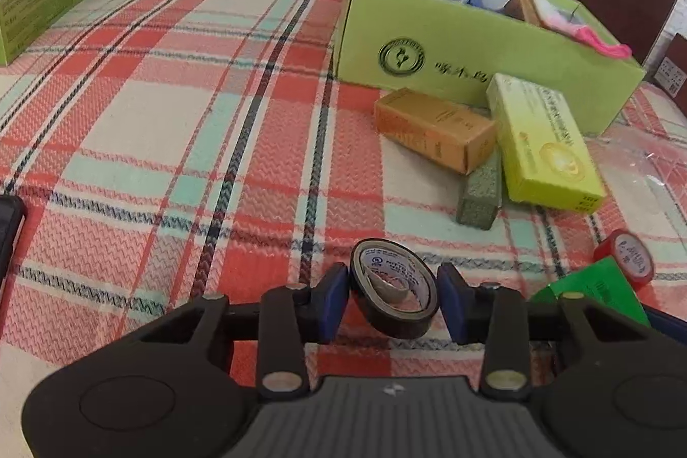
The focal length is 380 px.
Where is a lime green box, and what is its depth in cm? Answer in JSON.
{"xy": [397, 38], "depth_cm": 27.3}
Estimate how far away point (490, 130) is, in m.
0.233
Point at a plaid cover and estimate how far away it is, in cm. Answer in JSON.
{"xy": [178, 140], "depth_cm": 21.9}
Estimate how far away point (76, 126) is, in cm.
19.6
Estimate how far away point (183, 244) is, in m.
0.172
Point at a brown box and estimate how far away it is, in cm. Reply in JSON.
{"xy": [456, 138], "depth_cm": 22.4}
